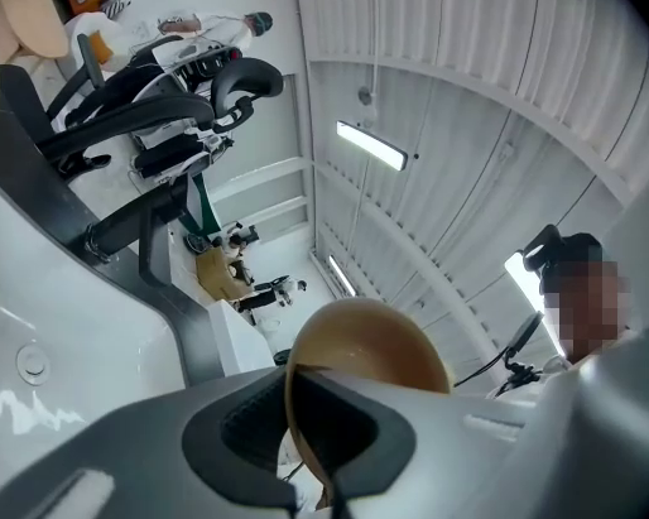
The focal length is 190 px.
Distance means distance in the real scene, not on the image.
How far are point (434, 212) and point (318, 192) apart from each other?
2.847 meters

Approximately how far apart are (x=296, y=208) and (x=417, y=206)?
9.714 feet

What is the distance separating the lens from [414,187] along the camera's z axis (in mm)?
2185

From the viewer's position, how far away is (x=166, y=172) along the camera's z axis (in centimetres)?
200.1

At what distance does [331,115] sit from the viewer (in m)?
2.839

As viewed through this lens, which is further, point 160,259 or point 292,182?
point 292,182

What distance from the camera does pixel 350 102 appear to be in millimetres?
2372

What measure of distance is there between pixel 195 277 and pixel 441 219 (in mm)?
3195

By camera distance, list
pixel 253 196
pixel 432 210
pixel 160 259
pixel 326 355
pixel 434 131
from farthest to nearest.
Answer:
pixel 253 196, pixel 432 210, pixel 434 131, pixel 160 259, pixel 326 355

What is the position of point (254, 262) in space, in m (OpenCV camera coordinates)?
(-1.741, 0.050, 4.549)

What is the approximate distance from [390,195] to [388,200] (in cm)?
10.2

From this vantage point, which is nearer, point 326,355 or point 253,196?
point 326,355

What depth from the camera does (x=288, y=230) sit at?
488.6 cm

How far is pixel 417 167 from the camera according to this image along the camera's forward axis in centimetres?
202.3

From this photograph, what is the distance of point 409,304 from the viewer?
3053mm

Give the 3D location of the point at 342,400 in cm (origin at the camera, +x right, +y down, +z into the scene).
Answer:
(0.9, 5.6, 6.6)

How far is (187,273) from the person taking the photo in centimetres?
209.6
